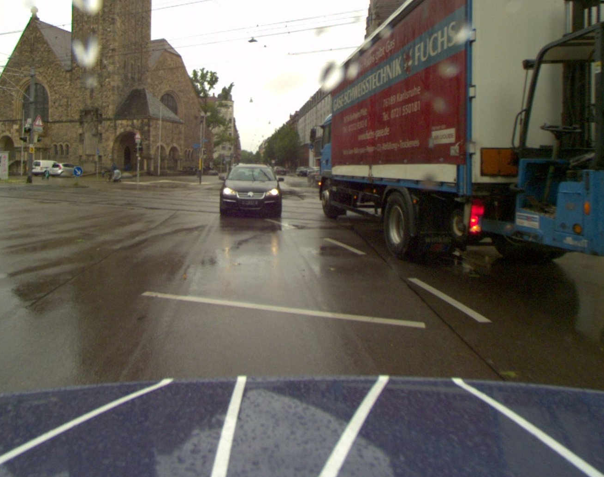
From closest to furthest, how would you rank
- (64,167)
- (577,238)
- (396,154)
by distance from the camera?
(577,238), (396,154), (64,167)

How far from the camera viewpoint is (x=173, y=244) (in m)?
8.27

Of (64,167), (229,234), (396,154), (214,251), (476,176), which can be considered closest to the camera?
(476,176)

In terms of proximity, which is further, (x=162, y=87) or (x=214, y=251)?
(x=162, y=87)

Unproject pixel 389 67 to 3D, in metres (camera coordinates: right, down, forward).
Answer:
(1.38, -2.75, 6.68)

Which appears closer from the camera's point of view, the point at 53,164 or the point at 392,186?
the point at 392,186

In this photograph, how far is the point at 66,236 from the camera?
8609 millimetres

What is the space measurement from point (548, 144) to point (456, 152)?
0.86m

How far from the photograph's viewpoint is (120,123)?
45.2 m

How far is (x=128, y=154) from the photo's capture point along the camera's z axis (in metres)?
49.9

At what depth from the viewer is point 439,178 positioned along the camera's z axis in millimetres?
5268

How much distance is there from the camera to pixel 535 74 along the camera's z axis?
13.5 feet

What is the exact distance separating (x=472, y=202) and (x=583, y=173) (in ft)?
3.23

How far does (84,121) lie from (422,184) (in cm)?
5157

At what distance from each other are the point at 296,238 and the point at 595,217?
231 inches

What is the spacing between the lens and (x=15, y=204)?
1393cm

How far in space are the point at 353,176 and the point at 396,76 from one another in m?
2.73

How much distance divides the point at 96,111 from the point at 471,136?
1990 inches

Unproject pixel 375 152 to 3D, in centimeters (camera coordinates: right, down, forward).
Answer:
(123, -152, 742)

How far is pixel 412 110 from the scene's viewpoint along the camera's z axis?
5.92m

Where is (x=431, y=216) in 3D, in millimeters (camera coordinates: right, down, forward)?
(1749, -344, 6200)

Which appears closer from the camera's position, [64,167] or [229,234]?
[229,234]

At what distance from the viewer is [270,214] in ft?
42.5
